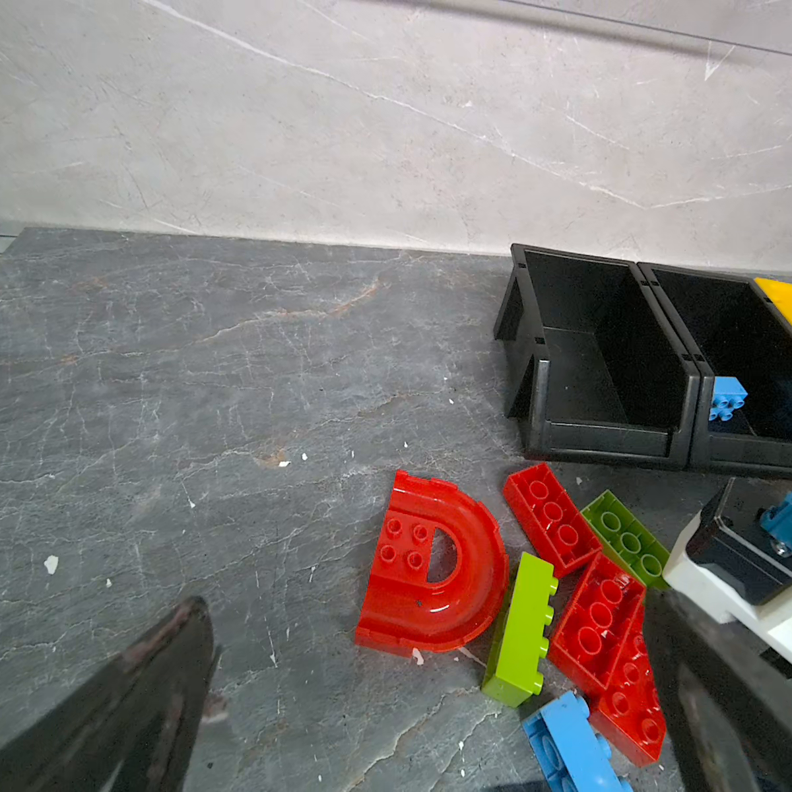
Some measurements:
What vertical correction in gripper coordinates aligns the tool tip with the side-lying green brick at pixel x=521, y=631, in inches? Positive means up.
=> -5
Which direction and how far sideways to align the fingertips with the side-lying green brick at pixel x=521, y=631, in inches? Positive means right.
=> 2
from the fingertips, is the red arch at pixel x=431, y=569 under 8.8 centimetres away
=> no
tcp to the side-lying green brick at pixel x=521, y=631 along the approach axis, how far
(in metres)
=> 0.09
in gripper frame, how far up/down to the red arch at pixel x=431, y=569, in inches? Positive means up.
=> -5
